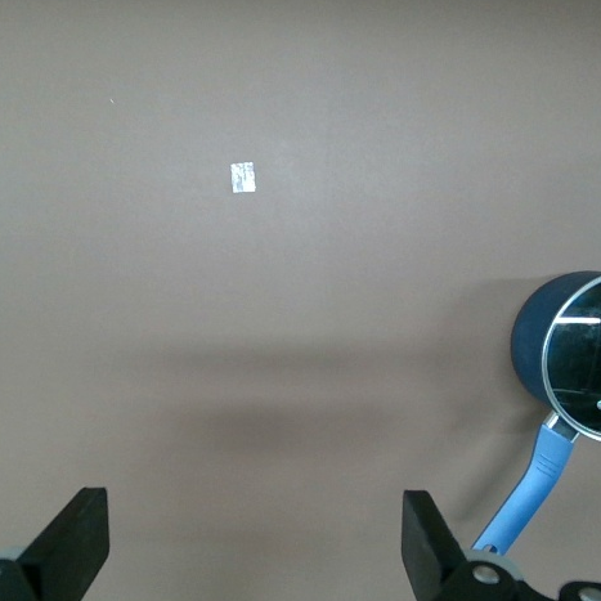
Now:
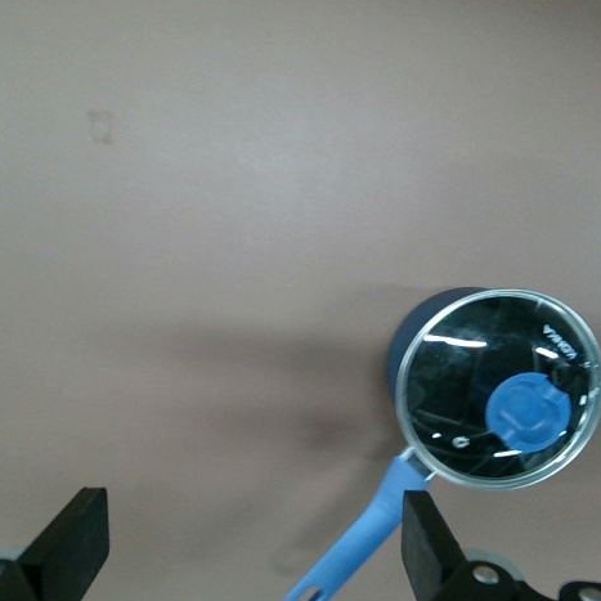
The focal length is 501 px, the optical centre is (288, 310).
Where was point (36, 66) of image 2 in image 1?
[183, 133]
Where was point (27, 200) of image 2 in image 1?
[185, 247]
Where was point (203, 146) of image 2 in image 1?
[333, 181]
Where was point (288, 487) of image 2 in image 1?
[436, 467]
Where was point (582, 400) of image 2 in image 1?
out of view
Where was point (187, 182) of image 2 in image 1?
[321, 213]
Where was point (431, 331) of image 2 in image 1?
[564, 314]
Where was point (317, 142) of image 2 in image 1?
[430, 164]
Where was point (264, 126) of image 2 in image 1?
[383, 157]
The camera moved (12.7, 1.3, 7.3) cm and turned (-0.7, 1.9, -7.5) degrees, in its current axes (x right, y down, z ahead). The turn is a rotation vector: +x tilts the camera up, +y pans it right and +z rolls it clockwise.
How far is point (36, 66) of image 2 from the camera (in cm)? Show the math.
Match in image 1: (183, 133)
Lens distortion: small
Without the rotation = (183, 133) rotated by (0.7, -1.9, 7.5) degrees = (190, 111)
Parallax in x = 190 - 36 = 154 px
Pixels from centre = 190 - 288 = -98 px
Depth = (focal length × move right - pixels from centre × move ahead) / parallax = (501 × 12.7 - (-98) × 7.3) / 154 = (6362.7 - (-715.4)) / 154 = 7078.1 / 154 = 46.0 cm
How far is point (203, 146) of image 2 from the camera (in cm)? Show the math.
Match in image 1: (333, 181)
Lens distortion: small
Without the rotation = (333, 181) rotated by (0.7, -1.9, 7.5) degrees = (333, 181)
Parallax in x = 333 - 203 = 130 px
Pixels from centre = 333 - 288 = 45 px
Depth = (focal length × move right - pixels from centre × move ahead) / parallax = (501 × 12.7 - 45 × 7.3) / 130 = (6362.7 - 328.5) / 130 = 6034.2 / 130 = 46.4 cm
